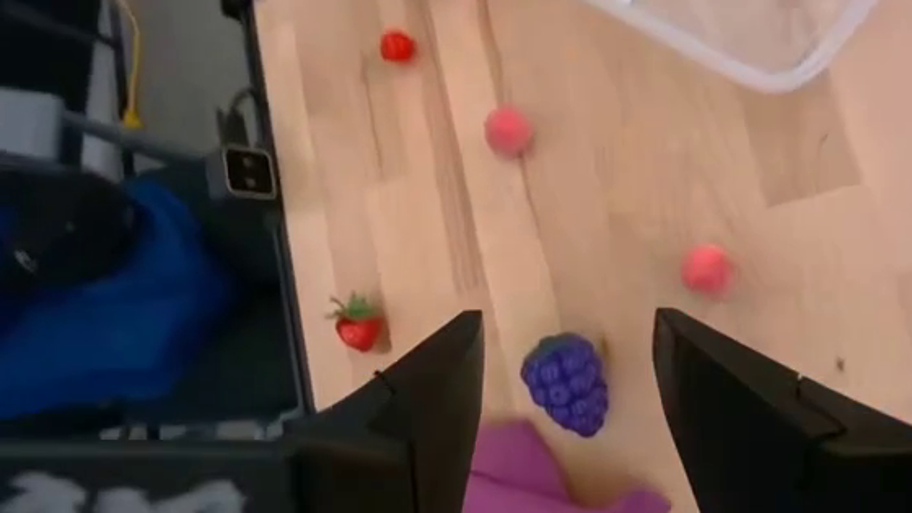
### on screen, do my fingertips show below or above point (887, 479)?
In the picture, the fingertips are above point (887, 479).

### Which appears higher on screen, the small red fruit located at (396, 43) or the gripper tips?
The small red fruit located at (396, 43) is higher in the shot.

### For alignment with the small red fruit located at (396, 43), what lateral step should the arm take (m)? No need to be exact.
My estimate is 0.10 meters to the left.

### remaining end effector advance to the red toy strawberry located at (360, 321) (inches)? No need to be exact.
It's 10 inches.

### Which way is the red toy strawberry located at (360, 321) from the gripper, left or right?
The answer is left.

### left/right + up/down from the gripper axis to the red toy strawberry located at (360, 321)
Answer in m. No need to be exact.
Go 0.13 meters to the left and 0.14 meters down.

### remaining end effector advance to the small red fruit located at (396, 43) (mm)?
326 millimeters forward.

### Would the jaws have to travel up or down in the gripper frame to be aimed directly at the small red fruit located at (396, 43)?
In the tool frame, pointing straight at the small red fruit located at (396, 43) requires the gripper to move up.

